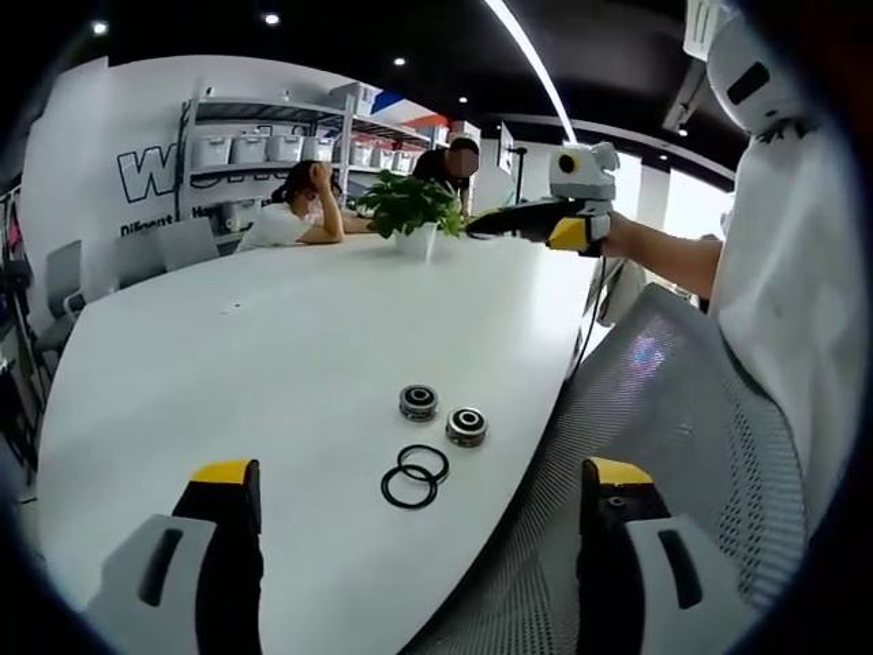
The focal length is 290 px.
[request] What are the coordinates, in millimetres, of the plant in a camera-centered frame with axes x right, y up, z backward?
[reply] (-65, 407, -884)
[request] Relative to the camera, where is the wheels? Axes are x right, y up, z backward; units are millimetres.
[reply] (-12, -72, -294)
